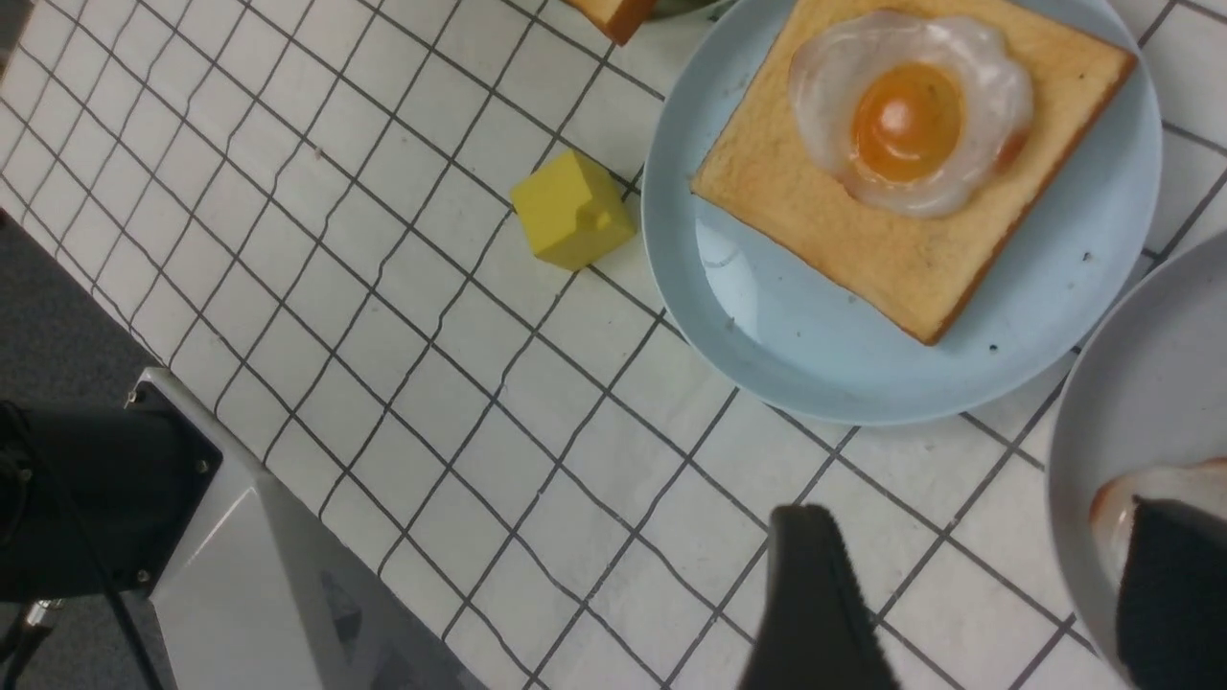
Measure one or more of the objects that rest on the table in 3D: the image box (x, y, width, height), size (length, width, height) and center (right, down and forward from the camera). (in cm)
1. yellow cube: [511, 150, 125, 121], [4.0, 3.8, 3.5], [-1.4, -5.7, 38.5] cm

